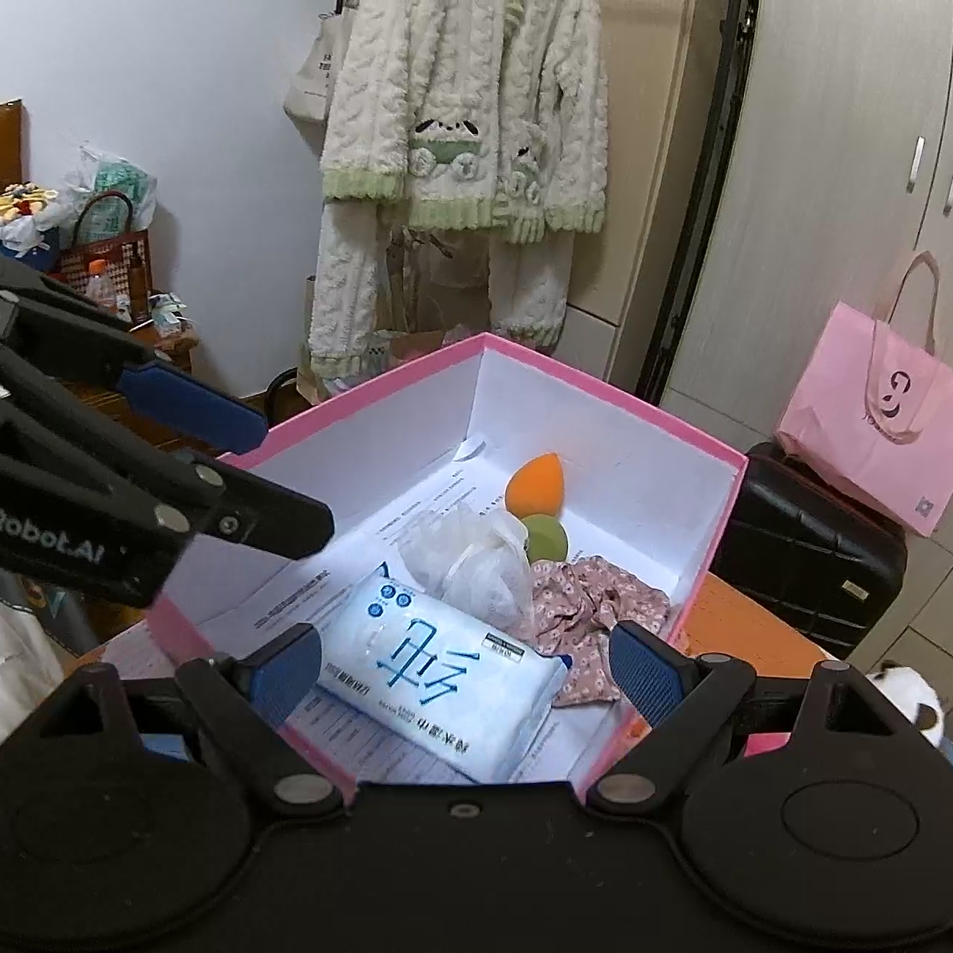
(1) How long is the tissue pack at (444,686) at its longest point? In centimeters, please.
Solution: The length of the tissue pack at (444,686) is about 12.3 centimeters.
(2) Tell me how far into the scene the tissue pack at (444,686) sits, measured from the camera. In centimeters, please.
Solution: The range from the camera to the tissue pack at (444,686) is 26.2 centimeters.
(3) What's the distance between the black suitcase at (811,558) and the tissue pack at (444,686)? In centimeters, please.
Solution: From the black suitcase at (811,558) to the tissue pack at (444,686) it is 71.7 centimeters.
